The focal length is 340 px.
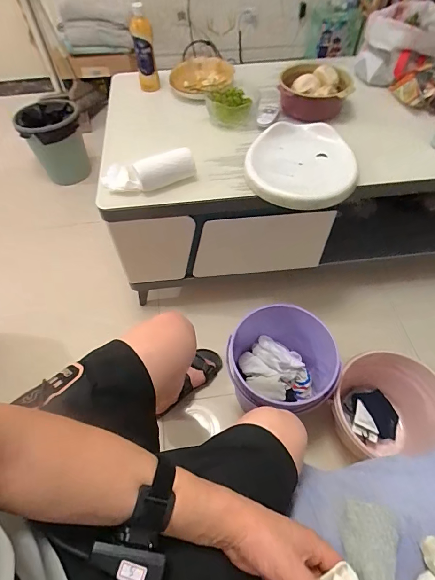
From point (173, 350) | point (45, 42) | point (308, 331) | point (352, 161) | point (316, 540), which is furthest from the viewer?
point (45, 42)

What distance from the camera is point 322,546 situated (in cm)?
34.5

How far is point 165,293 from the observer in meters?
1.130

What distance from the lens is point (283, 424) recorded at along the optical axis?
470 millimetres

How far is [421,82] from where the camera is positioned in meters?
0.966

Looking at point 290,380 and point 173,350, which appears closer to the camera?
point 173,350

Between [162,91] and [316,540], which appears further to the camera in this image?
[162,91]

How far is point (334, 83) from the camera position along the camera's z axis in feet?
3.168

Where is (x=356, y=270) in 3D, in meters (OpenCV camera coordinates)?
(0.454, -0.062, 1.105)

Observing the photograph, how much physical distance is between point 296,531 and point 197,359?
2.264 ft

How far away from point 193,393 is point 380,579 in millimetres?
697

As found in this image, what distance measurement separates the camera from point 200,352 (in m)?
1.048

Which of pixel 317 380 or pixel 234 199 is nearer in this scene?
pixel 234 199

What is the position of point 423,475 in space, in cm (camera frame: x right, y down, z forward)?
(29.9, 26.9, 49.0)

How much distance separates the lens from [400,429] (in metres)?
0.919

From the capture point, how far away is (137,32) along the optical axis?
37.27 inches

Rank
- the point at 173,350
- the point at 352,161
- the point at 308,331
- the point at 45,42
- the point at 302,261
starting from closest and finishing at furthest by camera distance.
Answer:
the point at 173,350, the point at 352,161, the point at 308,331, the point at 302,261, the point at 45,42

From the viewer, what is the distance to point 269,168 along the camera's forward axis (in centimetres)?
83.4

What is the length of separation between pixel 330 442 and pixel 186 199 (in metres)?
0.711

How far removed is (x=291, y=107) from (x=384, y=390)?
842 millimetres

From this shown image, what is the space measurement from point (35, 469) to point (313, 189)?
2.446 feet

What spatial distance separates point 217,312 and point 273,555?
0.910m

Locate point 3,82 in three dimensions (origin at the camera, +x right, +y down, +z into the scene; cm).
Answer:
(-140.0, -136.3, 221.7)
